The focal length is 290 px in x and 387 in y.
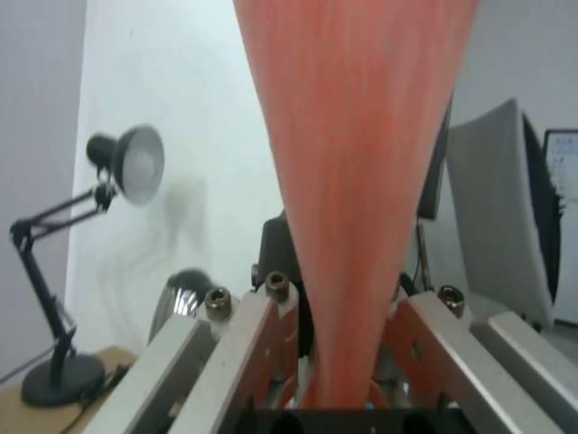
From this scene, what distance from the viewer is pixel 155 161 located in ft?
1.885

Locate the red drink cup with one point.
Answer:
(355,157)

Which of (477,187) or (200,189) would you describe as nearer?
(200,189)

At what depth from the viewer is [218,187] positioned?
2.170 feet

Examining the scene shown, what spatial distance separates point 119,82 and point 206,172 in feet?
1.091

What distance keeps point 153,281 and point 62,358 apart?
0.226 m

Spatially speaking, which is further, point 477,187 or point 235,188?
point 477,187

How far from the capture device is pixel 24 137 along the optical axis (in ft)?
2.547

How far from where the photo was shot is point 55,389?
0.587 meters

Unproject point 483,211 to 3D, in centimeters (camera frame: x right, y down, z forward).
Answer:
(90.7, -1.7, 136.4)

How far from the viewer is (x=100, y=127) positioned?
81.0 cm

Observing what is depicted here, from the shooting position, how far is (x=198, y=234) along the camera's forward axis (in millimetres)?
712

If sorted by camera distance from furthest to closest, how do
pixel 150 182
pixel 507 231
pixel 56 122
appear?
pixel 507 231 > pixel 56 122 > pixel 150 182

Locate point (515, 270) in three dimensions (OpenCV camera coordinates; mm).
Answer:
(994, 179, 1281)

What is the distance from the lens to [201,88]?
0.621 m

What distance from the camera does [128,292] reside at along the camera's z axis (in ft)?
2.766

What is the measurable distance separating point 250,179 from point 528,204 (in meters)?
1.124

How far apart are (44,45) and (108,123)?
219mm
